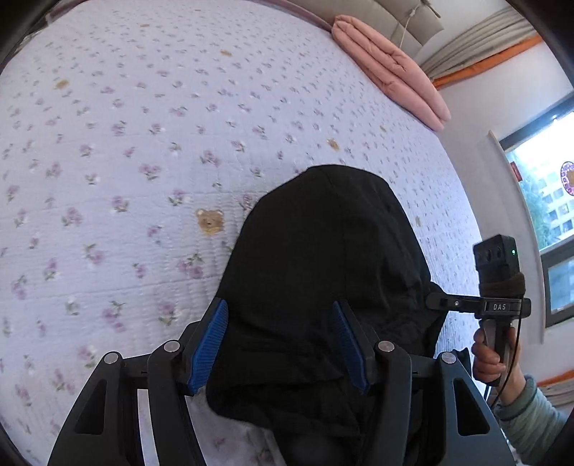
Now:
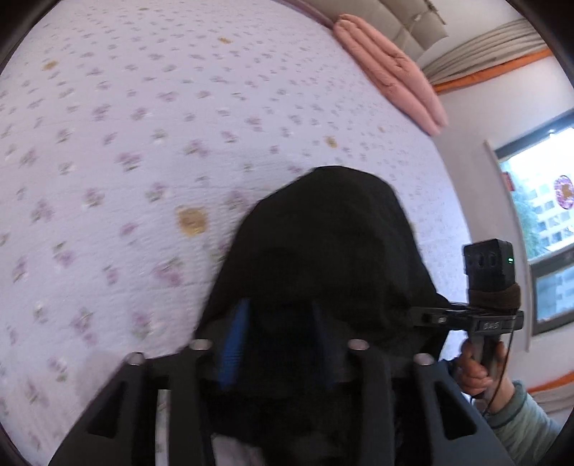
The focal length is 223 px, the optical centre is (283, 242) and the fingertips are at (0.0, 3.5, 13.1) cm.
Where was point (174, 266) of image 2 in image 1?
[195, 261]
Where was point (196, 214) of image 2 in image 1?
[214, 215]
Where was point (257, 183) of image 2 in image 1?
[265, 186]
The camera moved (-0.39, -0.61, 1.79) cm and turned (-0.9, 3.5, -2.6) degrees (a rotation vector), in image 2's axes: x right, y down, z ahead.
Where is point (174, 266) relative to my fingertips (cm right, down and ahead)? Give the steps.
Match in image 1: (195, 261)
Lens distortion: too large to triangulate
Estimated depth ≈ 11.6 cm
Right of the camera ≈ -6.2 cm
Down from the camera ≈ 1.4 cm
Offset = (right, down, depth) − fingertips = (-6.2, 1.4, 11.6) − (0.0, 3.5, 13.1) = (-6.2, -2.1, -1.5) cm
Would the fingertips close on that exact spot? no
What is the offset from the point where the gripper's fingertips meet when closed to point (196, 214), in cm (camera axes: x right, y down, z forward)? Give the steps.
Match in image 1: (214, 215)
Lens distortion: small
With the camera's turn undone = (214, 215) rotated by (0.9, -3.5, 2.6) degrees = (200, 207)
Shift in y = 207 − 214 = -7 px, too small to triangulate
Estimated depth ≈ 13.4 cm
Right of the camera ≈ -5.5 cm
Down from the camera ≈ -1.8 cm
Offset = (right, down, depth) − fingertips = (-5.5, -1.8, 13.4) − (0.0, 3.5, 13.1) = (-5.5, -5.3, 0.3) cm
Would the fingertips close on that exact spot? no
